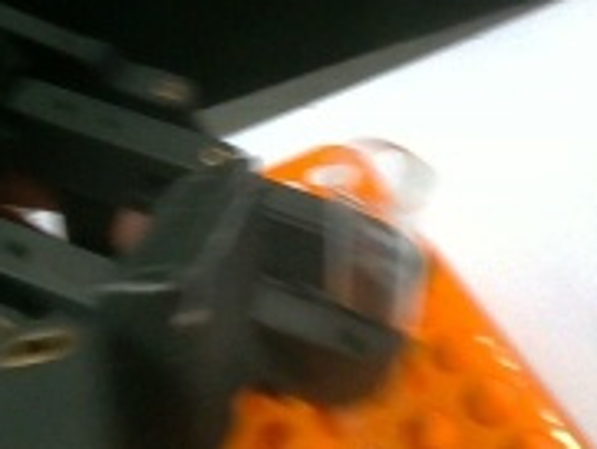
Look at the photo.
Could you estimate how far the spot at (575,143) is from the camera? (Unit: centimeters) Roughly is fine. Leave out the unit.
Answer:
38
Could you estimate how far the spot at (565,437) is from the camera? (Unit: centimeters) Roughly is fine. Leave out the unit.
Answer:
22
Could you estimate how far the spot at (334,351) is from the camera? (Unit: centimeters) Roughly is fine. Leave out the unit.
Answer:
13
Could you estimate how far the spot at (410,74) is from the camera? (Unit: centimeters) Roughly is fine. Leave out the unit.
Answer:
46
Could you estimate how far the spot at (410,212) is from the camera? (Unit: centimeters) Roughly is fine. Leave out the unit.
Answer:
37
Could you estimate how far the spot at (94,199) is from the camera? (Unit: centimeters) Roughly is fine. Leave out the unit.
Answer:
16
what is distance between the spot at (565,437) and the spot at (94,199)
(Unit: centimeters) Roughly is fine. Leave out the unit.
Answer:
15
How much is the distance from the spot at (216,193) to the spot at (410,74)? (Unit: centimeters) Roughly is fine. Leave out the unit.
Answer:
39
